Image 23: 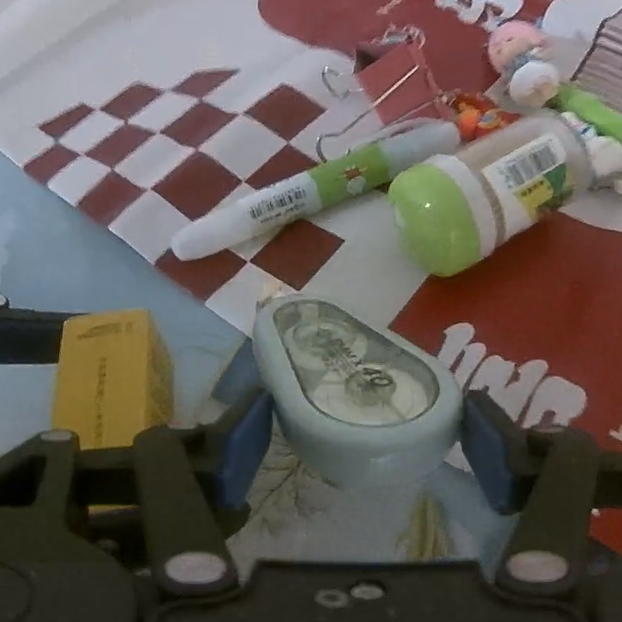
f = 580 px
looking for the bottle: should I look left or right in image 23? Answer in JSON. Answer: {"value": "right"}
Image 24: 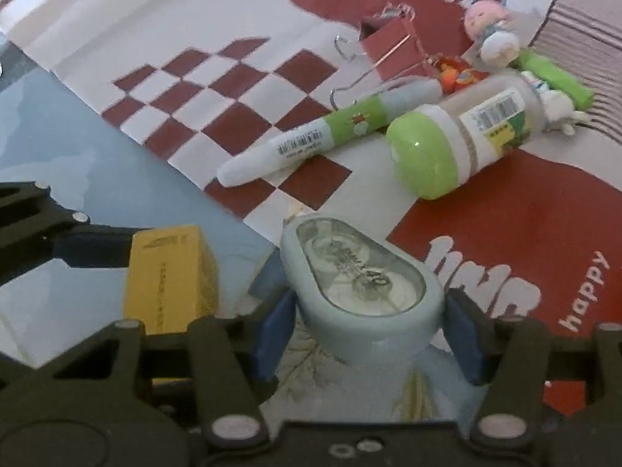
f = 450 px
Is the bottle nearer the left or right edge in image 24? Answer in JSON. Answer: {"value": "right"}
